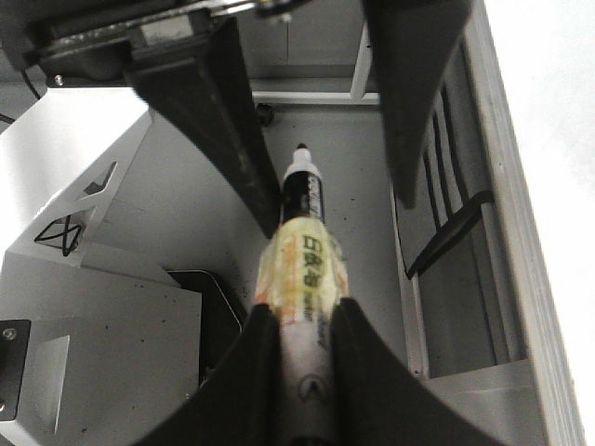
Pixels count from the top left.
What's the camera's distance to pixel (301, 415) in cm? 8.8 cm
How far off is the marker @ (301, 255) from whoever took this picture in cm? 12.4 cm
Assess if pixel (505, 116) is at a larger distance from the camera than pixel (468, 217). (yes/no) No
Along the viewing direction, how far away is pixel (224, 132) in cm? 12.5 cm
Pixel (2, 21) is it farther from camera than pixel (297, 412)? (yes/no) Yes
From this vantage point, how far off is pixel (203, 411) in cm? 7.0 cm
